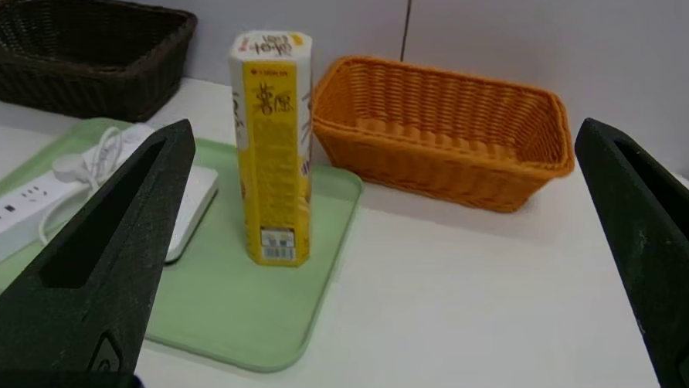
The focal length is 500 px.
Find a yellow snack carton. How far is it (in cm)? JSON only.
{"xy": [269, 54], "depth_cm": 35.6}
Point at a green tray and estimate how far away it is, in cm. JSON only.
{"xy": [234, 311], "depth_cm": 43.6}
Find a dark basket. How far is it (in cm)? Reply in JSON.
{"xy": [97, 46], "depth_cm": 76.6}
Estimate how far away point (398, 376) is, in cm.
39.8
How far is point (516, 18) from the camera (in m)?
0.612
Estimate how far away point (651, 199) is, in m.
0.088
